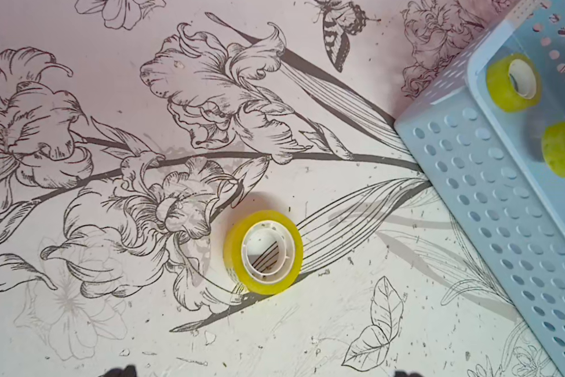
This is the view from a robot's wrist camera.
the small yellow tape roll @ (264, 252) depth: 26 cm.
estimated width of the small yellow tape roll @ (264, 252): 5 cm.
